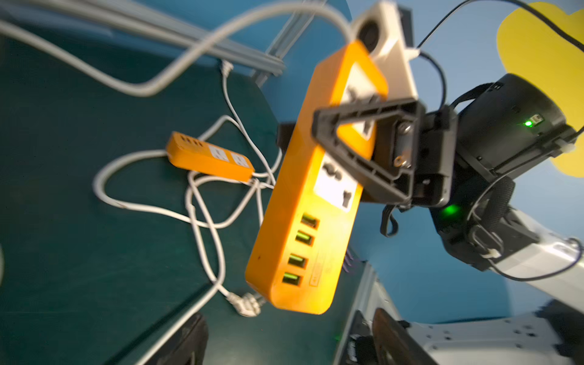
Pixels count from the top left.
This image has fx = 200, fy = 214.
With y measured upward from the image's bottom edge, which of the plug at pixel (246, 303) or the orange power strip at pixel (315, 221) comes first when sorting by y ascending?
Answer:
The plug.
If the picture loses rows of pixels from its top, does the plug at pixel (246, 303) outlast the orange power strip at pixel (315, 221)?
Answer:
Yes.
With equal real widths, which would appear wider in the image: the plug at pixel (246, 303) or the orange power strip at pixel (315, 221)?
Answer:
The orange power strip.
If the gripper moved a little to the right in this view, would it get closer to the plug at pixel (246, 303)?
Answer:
No.
